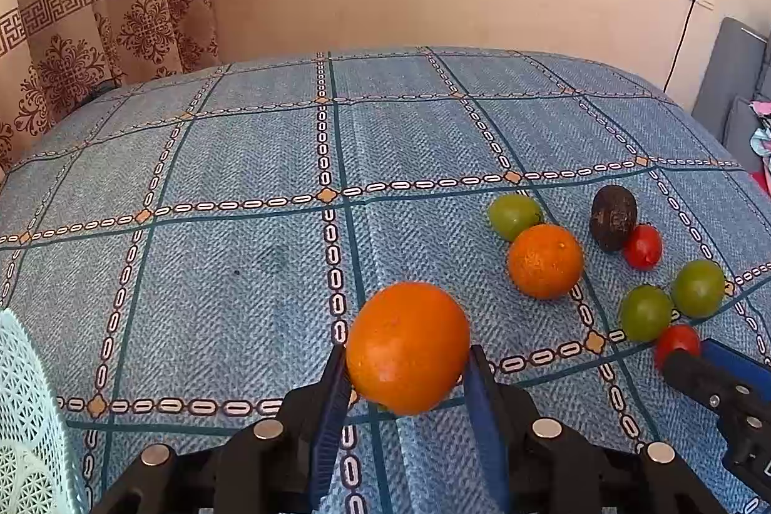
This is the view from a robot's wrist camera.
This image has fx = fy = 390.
Question: To keep a tool well away from the orange fruit near (407, 346), on which side of the red tomato near (674, 337) should it wait, left or right in the image?
[A] right
[B] left
Answer: A

Question: From the camera's view, which side of the orange fruit near (407, 346) should you push, left or right, to slide it away from the red tomato near (674, 337)?
[A] right
[B] left
Answer: A

